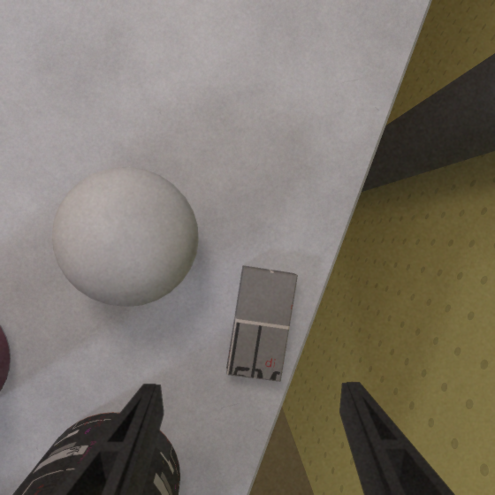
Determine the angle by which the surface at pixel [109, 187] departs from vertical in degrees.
53
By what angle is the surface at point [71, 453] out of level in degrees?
90
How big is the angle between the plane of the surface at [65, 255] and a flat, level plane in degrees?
40
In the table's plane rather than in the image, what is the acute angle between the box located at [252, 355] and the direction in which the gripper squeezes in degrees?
80
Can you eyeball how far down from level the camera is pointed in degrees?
85
